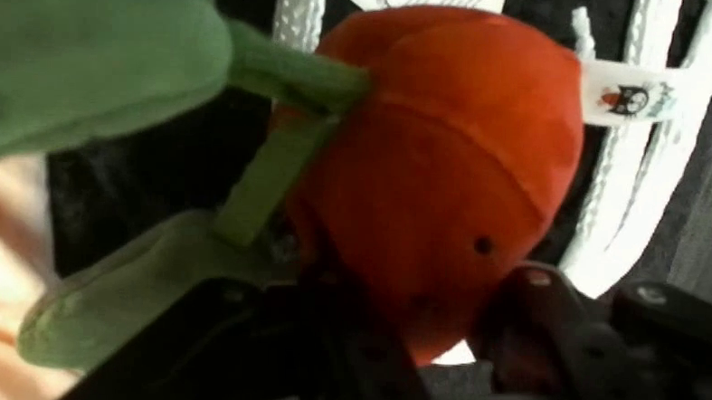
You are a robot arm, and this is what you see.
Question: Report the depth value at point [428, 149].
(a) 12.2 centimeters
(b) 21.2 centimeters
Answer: (a)

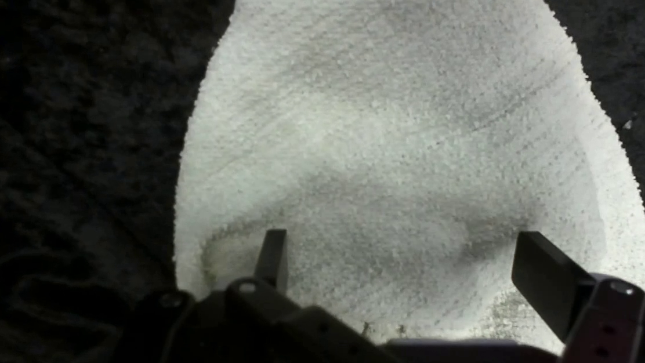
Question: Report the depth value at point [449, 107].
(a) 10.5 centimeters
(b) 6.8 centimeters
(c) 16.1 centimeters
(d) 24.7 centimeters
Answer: (c)

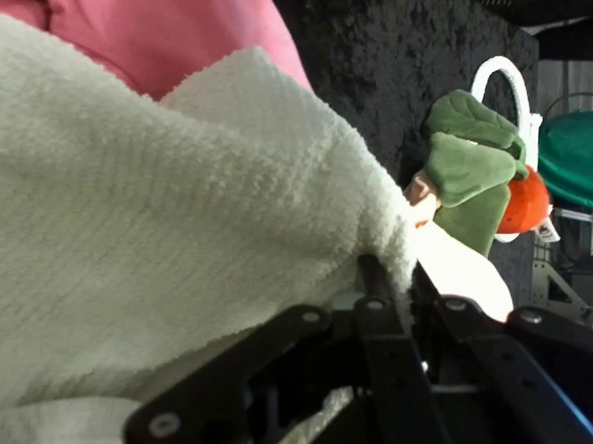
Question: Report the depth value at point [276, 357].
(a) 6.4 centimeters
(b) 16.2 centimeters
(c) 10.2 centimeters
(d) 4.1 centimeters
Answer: (c)

